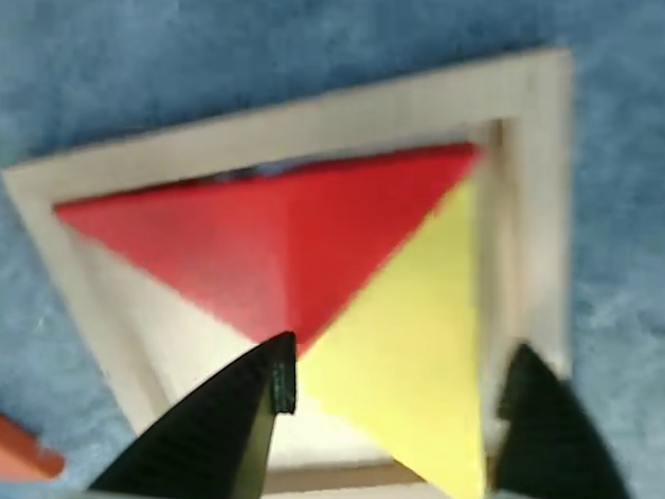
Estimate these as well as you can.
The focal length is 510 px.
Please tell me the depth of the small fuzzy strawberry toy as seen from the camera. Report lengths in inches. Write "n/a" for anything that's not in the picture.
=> n/a
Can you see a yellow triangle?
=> yes
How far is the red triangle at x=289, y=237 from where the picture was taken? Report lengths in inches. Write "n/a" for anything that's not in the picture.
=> The red triangle at x=289, y=237 sits about 4.5 inches away.
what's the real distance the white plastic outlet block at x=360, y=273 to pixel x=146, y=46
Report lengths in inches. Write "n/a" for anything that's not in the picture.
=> n/a
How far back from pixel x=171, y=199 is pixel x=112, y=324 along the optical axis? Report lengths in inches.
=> Something like 0.9 inches.
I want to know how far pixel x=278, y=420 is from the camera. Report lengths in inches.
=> Somewhere near 6.0 inches.
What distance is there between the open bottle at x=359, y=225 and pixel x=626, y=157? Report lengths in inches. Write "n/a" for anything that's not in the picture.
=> n/a
